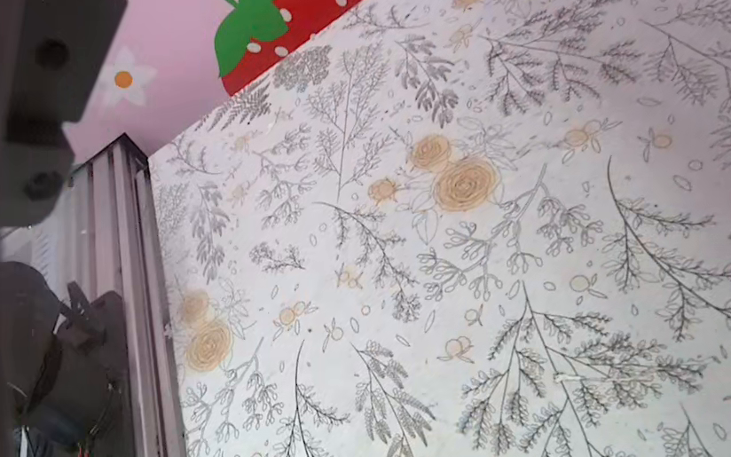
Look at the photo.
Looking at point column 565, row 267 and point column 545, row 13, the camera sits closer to point column 565, row 267.
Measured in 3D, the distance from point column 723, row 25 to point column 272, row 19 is 358 millimetres.
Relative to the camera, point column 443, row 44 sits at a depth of 498 millimetres.
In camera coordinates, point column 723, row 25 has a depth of 406 millimetres.
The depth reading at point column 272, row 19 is 597 millimetres.
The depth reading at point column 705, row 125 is 373 millimetres.
